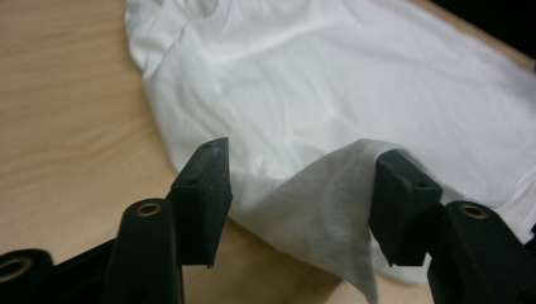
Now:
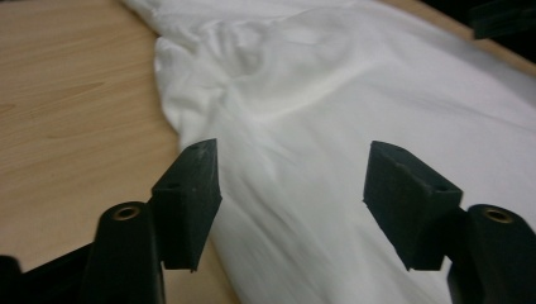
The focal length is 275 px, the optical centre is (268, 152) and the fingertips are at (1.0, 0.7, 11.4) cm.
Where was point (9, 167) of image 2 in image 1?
out of view
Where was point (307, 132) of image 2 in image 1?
[259, 71]
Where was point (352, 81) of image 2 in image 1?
[304, 32]
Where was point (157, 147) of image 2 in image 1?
[124, 84]
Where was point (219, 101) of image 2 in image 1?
[181, 44]
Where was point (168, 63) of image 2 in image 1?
[136, 11]
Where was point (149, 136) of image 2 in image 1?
[118, 76]
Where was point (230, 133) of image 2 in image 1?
[189, 70]
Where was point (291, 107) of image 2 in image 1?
[246, 50]
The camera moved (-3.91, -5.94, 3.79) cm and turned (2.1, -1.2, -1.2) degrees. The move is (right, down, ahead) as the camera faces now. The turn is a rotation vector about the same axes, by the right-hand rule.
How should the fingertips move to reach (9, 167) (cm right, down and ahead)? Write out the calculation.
Match in image 1: out of view, so can't triangulate
Estimated depth ≈ 20.2 cm
Right of the camera ≈ -19.2 cm
Down from the camera ≈ 1.1 cm
Offset = (right, down, depth) − fingertips = (-19.2, 1.1, 20.2) − (1.0, 0.7, 11.4) = (-20.2, 0.4, 8.8) cm
Between the fingers? no
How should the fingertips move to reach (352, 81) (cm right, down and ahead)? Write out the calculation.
Match in image 1: (304, 32)
Lens distortion: small
Without the rotation = (304, 32) rotated by (-2.1, 1.2, 1.2) degrees = (312, 44)
Parallax in x = 312 − 352 = -40 px
Pixels from centre = 312 − 268 = 44 px
Depth = (focal length × move right − pixels from centre × move ahead) / parallax = (275 × (-3.91) − 44 × 3.79) / (-40) = (-1075.25 − 166.76) / (-40) = -1242.01 / (-40) = 31.1 cm
Right of the camera = (x − centre x) × depth / focal length = (352 − 268) × 31.1 / 275 = 9.5 cm
Down from the camera = (y − centre y) × depth / focal length = (81 − 152) × 31.1 / 275 = -8.0 cm
Offset = (right, down, depth) − fingertips = (9.5, -8.0, 31.1) − (1.0, 0.7, 11.4) = (8.5, -8.7, 19.7) cm
Between the fingers? no
